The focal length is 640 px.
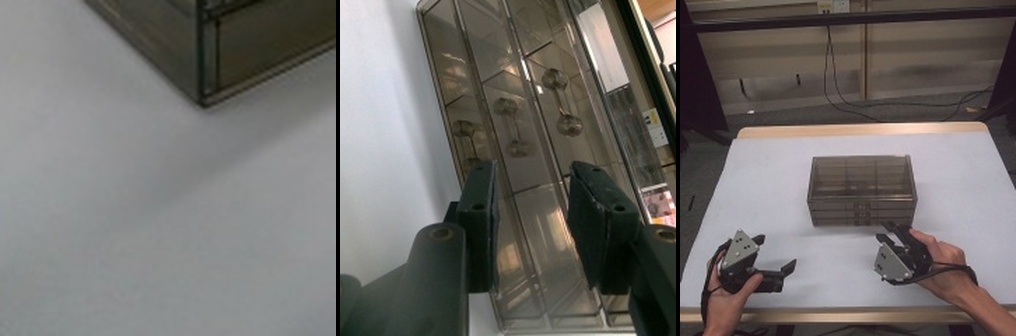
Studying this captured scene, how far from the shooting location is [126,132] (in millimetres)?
213

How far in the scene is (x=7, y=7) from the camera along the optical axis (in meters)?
0.26

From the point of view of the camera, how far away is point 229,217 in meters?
0.19

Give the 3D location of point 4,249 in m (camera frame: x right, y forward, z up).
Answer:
(-0.047, 0.185, -0.024)

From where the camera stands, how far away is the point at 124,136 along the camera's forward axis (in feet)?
0.70

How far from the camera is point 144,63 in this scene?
9.35 inches

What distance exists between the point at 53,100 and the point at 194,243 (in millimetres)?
78

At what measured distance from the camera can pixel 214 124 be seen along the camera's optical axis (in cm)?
21.5

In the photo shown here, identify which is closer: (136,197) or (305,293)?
(305,293)

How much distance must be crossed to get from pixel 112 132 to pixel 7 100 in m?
0.04

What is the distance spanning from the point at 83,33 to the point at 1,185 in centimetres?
7.8

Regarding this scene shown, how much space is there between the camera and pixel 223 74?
21.5cm

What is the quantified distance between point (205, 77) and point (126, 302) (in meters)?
0.08

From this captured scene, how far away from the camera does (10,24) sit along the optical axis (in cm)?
25.4

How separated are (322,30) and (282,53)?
0.02 meters

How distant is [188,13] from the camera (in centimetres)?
20.1

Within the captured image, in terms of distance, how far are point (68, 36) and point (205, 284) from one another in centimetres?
12.2

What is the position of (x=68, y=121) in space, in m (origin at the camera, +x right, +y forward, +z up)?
(-0.033, 0.218, 0.016)

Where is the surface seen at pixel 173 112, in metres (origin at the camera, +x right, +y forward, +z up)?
(0.002, 0.220, 0.019)
